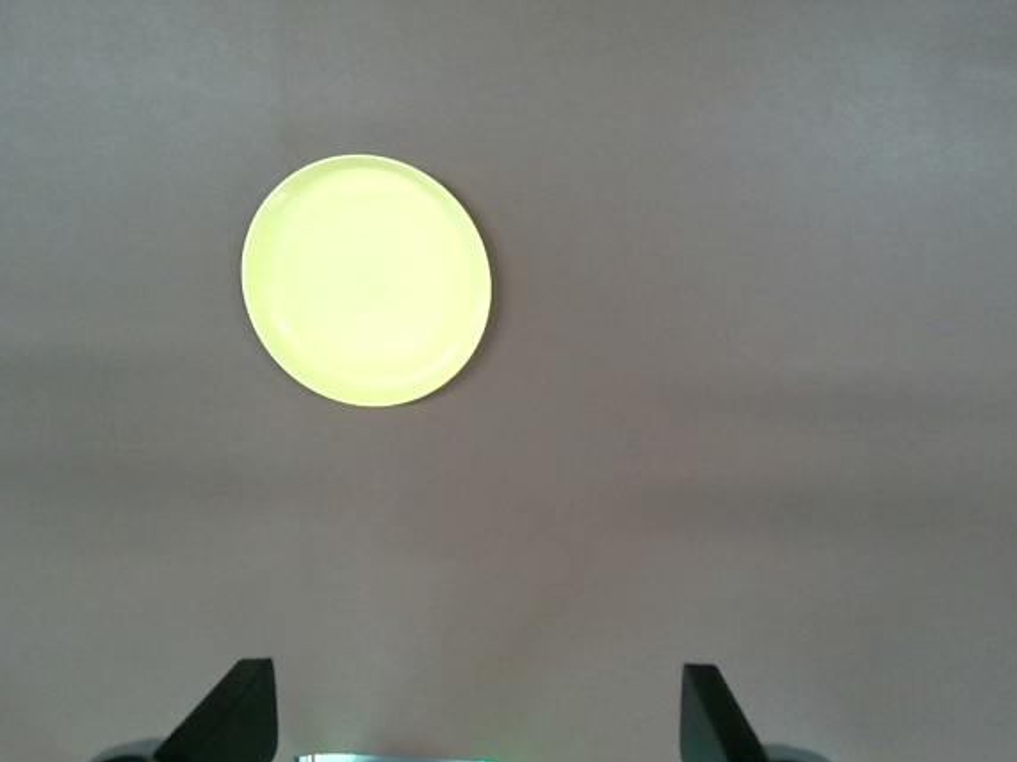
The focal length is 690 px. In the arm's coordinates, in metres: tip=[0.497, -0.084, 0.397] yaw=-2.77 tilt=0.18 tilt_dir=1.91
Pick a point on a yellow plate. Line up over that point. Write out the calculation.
Yellow plate: pixel (367, 275)
Spot straight below the gripper: (514, 359)
Offset right in the image ≈ -0.111 m
Offset up in the image ≈ 0.069 m
Image right, in the arm's axes = (cos(yaw), sin(yaw)) = (cos(-2.77), sin(-2.77)) = (-0.932, -0.363)
Image up, in the arm's axes = (-sin(yaw), cos(yaw)) = (0.363, -0.932)
Move = offset right × image right + offset up × image up = -0.111 × (-0.932, -0.363) + 0.069 × (0.363, -0.932) = (0.128, -0.024) m
Target = tip + move = (0.497, -0.084) + (0.128, -0.024) = (0.625, -0.108) m
Length of the move = √(0.128² + (-0.024)²) = 0.130 m
Already lined up (within 0.02 m)? 0.130 ≥ 0.02, so no
